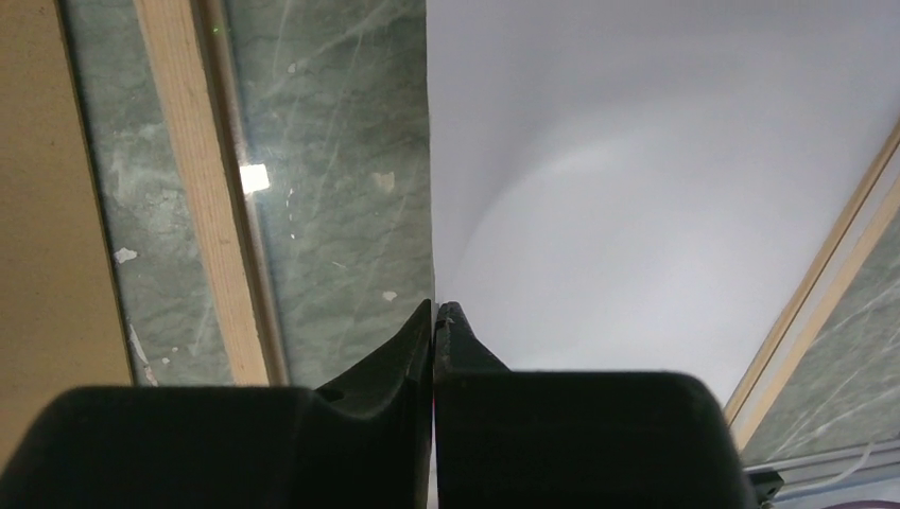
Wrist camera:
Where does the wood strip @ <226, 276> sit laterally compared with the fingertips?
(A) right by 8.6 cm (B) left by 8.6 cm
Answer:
B
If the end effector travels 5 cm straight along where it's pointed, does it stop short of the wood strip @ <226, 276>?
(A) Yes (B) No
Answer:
B
